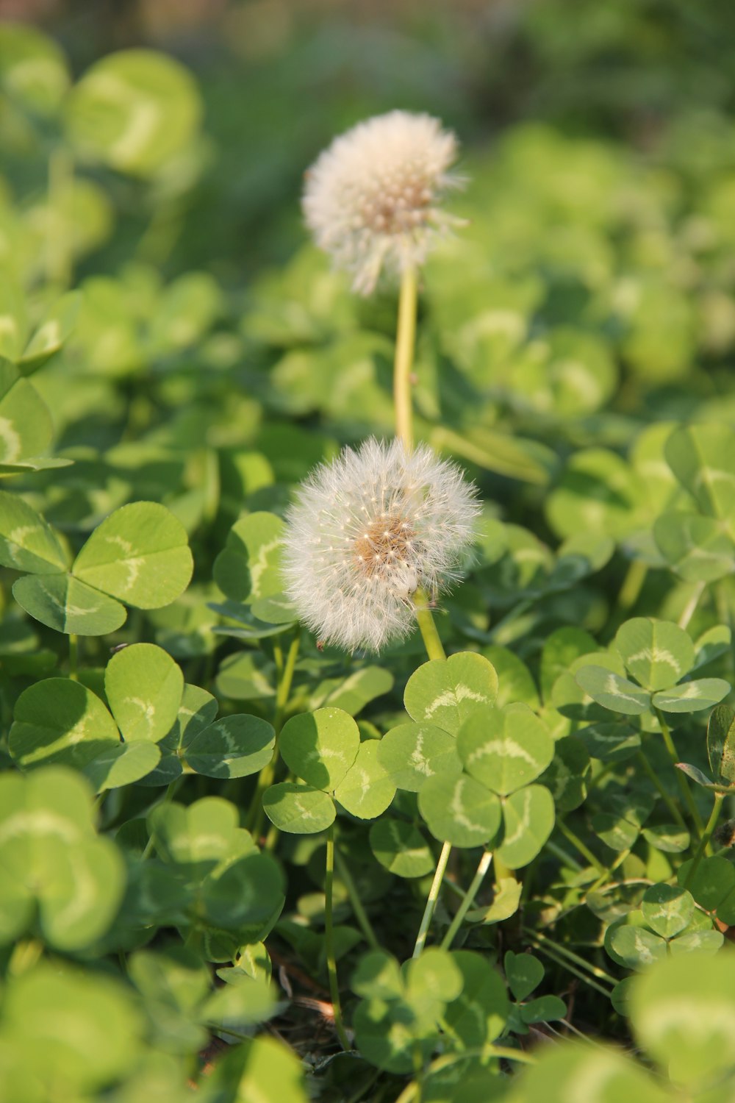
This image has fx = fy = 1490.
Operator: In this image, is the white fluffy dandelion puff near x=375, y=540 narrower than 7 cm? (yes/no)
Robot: yes
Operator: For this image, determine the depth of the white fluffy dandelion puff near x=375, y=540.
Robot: 28 cm
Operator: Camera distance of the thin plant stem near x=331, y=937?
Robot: 27 cm
